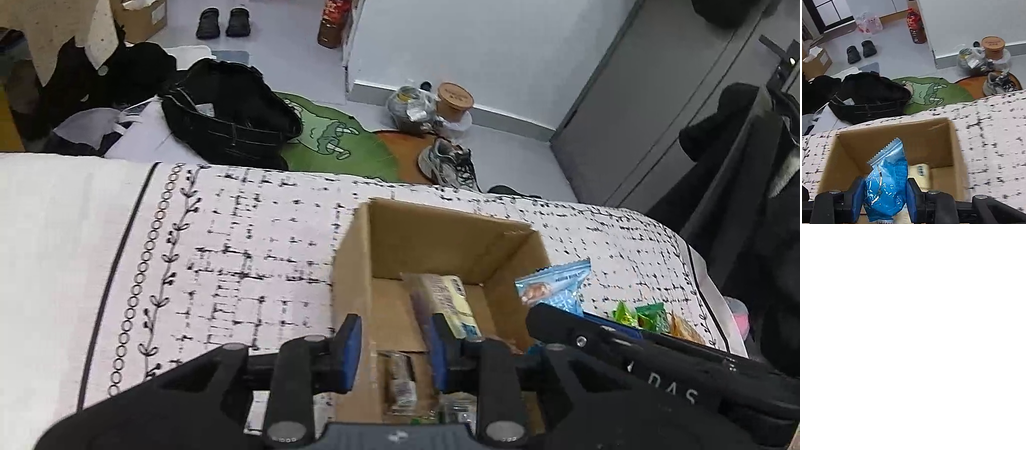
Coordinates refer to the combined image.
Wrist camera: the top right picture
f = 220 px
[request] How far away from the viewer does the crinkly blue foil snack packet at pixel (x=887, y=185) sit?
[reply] 125 mm
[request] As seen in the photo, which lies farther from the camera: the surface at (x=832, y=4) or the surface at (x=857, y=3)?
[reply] The surface at (x=832, y=4)
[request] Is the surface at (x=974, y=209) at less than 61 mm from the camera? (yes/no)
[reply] No
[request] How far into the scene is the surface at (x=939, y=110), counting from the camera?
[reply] 402 mm
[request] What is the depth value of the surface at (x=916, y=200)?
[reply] 98 mm
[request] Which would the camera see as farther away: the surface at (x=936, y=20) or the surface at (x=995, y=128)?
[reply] The surface at (x=936, y=20)
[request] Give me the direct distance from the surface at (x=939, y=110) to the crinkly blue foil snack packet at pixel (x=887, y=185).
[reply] 287 mm
